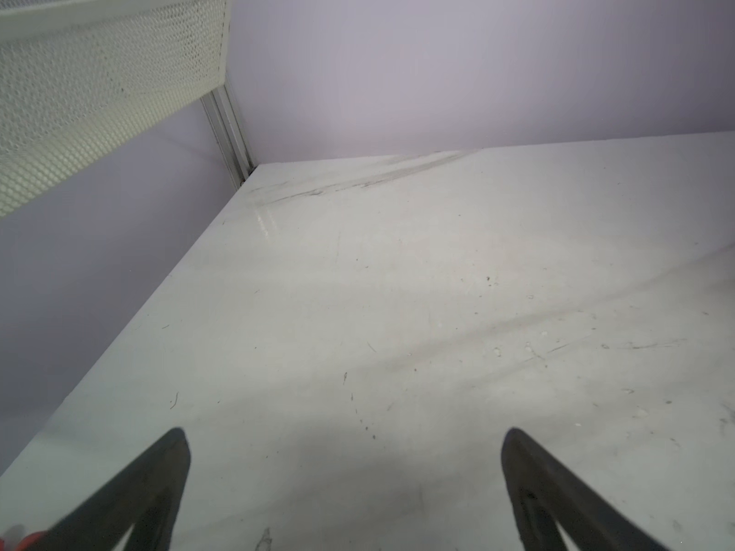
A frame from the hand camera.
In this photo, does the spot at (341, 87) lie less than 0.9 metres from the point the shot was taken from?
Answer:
Yes.
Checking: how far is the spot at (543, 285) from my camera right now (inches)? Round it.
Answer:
Roughly 9 inches.
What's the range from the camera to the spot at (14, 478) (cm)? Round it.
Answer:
Roughly 18 centimetres.
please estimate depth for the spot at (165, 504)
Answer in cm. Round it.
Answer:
Roughly 8 centimetres.
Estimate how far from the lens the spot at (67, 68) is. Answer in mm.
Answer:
Roughly 118 millimetres.
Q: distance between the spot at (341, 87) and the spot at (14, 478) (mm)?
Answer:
Roughly 450 millimetres.
